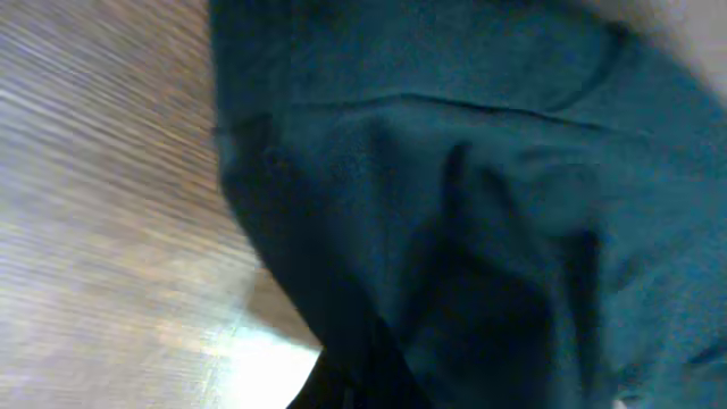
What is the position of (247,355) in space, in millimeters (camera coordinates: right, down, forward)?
(-34, 44, 108)

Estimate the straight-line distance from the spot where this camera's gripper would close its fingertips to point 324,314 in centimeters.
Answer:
2.0

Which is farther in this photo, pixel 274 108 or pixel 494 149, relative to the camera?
pixel 494 149

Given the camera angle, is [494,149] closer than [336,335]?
No

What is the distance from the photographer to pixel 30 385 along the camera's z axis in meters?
0.09

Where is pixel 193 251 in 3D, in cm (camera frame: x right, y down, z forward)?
(-4.1, 1.1, 8.9)

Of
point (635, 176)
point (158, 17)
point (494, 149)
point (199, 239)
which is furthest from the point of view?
point (635, 176)

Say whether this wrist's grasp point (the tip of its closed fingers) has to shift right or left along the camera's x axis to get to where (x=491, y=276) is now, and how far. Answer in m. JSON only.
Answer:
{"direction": "right", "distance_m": 0.045}

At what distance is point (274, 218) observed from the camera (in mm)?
93

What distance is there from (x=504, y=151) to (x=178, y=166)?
0.09 m

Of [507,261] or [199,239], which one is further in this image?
[507,261]

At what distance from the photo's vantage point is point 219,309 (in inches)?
3.85

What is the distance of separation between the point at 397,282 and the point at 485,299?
0.04 metres

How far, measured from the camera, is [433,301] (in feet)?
0.41

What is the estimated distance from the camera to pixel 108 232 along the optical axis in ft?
0.26

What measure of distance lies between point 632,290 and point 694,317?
7.1 centimetres

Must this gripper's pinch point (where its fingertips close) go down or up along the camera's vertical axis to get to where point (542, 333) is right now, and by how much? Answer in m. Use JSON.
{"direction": "down", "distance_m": 0.019}

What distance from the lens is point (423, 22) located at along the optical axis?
87 millimetres

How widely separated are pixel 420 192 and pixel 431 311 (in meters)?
0.04

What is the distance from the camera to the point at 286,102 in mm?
83

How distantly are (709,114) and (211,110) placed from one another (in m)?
0.17

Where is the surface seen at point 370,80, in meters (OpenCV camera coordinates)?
(0.002, -0.030, 0.089)

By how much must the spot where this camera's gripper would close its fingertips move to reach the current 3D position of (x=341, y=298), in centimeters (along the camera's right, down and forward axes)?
(-0.6, -0.6, 1.5)

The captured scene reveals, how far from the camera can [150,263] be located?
0.283 feet

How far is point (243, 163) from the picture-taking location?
0.278 ft

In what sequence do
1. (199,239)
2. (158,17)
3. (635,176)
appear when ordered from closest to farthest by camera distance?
(158,17), (199,239), (635,176)

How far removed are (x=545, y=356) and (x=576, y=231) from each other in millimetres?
57
